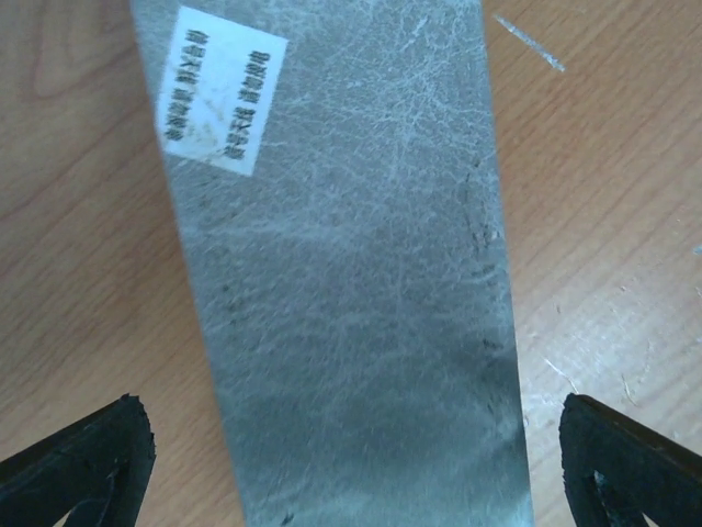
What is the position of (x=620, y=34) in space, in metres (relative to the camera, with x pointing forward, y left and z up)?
(0.115, -0.074, 0.062)

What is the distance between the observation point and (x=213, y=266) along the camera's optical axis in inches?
3.34

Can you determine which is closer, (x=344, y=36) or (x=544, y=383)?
(x=344, y=36)

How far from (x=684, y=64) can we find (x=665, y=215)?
0.041 meters

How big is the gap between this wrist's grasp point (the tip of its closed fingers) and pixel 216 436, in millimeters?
53

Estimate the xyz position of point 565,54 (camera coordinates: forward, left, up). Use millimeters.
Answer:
(115, -59, 57)

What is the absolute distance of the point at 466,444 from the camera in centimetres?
9.4

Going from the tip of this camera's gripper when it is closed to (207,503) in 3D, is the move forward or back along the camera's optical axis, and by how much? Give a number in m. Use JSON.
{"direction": "forward", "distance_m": 0.034}

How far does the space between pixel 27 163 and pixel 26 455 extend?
0.081 metres

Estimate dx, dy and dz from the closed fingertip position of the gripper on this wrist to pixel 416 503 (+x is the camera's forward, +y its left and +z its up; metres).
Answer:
(0.002, -0.014, -0.019)

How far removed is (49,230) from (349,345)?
3.50 inches

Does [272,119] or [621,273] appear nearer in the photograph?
[272,119]

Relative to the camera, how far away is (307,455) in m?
0.094

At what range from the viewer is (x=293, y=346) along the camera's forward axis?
0.291 feet

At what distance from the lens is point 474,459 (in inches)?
3.74

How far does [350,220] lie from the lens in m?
0.085

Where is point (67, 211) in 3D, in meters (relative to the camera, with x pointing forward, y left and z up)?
(0.115, 0.075, 0.014)

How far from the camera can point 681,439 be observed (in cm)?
13.4

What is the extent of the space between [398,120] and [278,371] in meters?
0.056

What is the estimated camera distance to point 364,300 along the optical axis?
88 mm

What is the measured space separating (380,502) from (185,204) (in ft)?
0.253

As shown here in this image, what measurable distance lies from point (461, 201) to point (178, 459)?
0.359ft

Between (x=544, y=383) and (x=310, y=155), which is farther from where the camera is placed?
(x=544, y=383)

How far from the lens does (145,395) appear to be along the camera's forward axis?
0.404ft

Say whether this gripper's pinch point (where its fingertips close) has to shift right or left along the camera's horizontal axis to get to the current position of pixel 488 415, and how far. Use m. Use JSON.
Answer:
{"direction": "right", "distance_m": 0.029}
